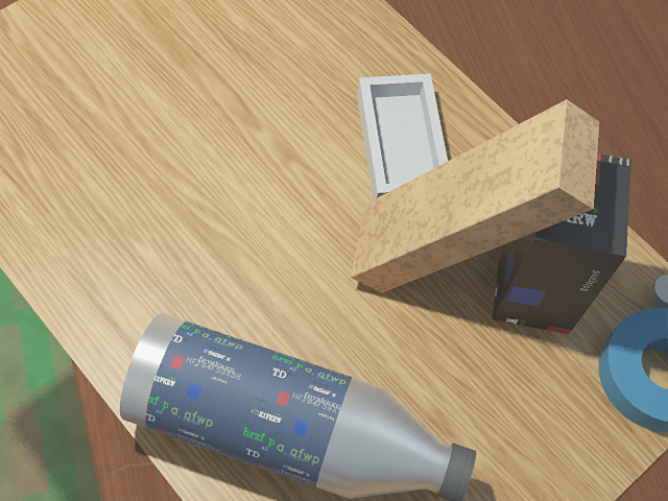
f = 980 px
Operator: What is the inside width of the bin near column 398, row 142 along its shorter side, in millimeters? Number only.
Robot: 36
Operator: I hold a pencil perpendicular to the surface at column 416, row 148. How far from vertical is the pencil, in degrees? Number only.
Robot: 0
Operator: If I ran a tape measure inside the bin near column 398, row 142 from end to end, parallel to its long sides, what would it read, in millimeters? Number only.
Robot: 77
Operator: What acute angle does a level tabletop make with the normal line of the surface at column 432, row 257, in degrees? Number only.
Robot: 0
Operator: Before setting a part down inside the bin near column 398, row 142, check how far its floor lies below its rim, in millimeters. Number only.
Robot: 15
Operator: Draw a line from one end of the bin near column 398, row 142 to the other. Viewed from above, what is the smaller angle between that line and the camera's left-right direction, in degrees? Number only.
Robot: 83
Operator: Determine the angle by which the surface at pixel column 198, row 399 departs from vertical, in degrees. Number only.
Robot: 61
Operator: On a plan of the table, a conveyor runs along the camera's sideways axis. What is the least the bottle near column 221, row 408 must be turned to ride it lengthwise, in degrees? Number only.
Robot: 18
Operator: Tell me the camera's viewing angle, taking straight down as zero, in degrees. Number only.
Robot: 27
